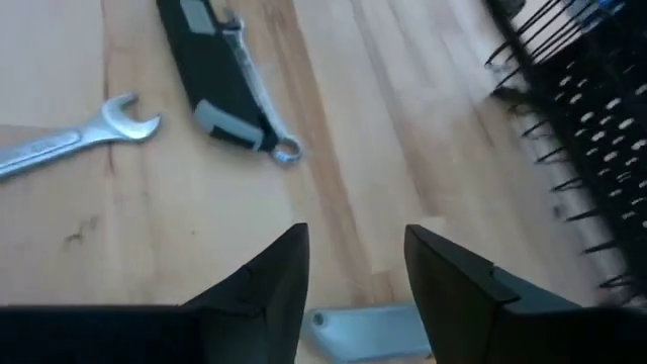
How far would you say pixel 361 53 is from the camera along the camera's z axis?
29.4cm

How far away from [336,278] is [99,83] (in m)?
0.159

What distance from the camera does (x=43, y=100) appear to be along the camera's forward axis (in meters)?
0.146

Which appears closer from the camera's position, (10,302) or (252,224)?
(10,302)

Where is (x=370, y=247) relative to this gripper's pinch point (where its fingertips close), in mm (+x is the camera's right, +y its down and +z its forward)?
(16, 21, 96)

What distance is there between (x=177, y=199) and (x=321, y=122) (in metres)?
0.112

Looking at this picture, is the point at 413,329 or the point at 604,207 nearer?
the point at 413,329

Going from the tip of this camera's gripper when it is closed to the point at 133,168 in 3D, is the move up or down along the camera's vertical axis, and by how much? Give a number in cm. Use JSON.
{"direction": "up", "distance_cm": 2.6}

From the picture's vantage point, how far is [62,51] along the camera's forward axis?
15.9 cm

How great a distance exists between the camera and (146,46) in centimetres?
18.4

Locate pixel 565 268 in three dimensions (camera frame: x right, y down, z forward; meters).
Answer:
(0.230, 0.082, 0.314)

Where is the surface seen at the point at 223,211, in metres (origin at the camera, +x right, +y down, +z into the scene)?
(-0.053, 0.014, 0.167)

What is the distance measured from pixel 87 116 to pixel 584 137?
1.506 feet

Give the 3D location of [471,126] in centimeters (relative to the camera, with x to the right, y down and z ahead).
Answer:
(15.0, -6.0, 34.1)

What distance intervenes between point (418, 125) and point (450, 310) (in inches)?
9.33

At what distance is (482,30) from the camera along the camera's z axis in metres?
0.491

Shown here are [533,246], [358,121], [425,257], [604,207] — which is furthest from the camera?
[604,207]

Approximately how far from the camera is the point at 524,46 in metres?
0.499

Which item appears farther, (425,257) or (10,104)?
(10,104)

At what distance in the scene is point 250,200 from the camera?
0.177m

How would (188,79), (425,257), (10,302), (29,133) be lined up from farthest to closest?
1. (188,79)
2. (29,133)
3. (10,302)
4. (425,257)

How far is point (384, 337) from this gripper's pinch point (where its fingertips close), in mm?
79

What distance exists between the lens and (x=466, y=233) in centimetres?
26.0

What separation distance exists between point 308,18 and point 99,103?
0.182 meters

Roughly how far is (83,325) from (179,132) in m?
0.153

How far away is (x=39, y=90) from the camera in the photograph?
0.146m

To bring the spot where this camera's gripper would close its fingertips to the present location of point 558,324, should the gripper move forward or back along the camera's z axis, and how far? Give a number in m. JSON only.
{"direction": "back", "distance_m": 0.065}
